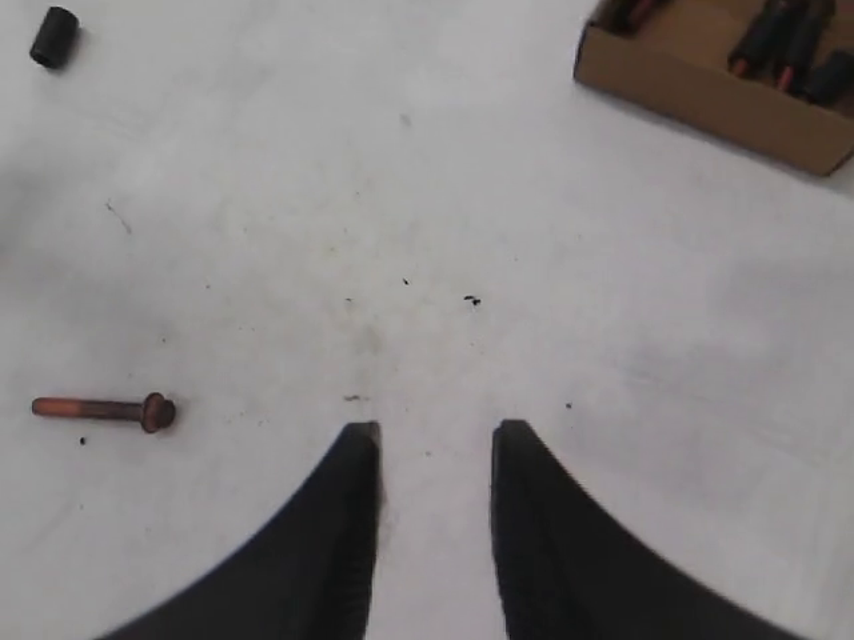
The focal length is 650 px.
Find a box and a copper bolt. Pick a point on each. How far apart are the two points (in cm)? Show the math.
Box: pixel (669, 67), depth ≈ 33.5 cm
Copper bolt: pixel (155, 412), depth ≈ 31.8 cm
Offset across the image ≈ 30.8 cm
Depth offset = 33.5 - 31.8 = 1.7 cm
Total distance = √(offset across the image² + depth offset²) = √(30.8² + 1.7²) = 30.8 cm
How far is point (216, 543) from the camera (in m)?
0.314
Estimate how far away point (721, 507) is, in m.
0.311
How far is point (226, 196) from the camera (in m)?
0.369
